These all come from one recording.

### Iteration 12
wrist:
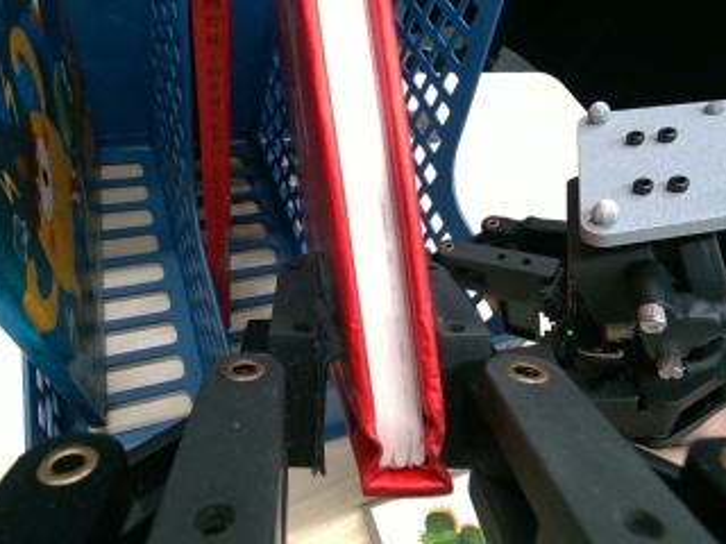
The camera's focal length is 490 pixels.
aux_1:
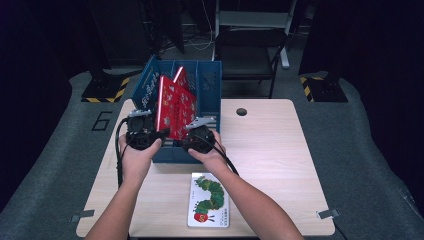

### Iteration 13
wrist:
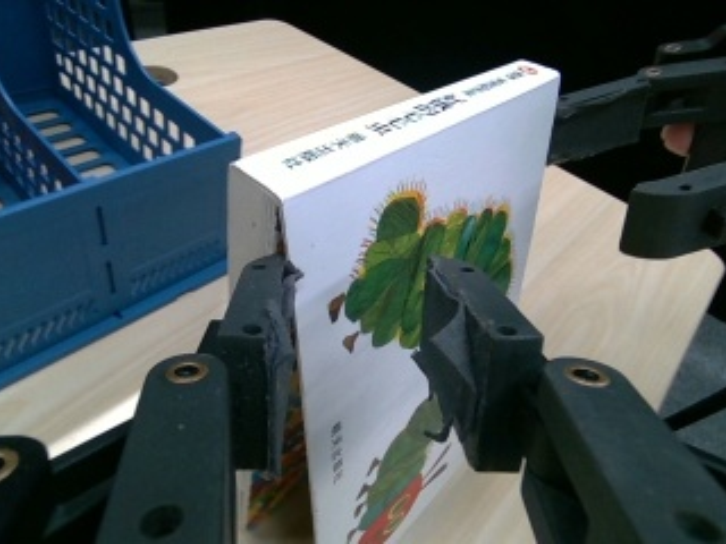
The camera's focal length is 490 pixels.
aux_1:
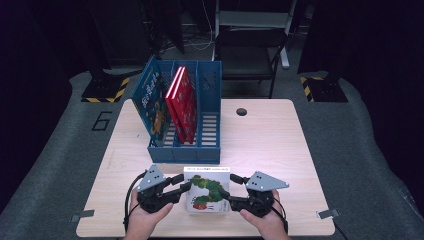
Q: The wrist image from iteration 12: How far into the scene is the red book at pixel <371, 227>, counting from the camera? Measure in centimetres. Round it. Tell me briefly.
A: 8 centimeters from the camera.
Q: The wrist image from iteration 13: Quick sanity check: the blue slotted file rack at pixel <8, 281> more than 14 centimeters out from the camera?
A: Yes
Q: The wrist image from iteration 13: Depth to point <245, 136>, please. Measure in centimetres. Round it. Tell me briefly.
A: I'd estimate 44 centimeters.
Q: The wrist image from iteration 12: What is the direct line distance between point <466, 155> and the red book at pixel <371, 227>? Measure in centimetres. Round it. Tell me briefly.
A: Close to 45 centimeters.
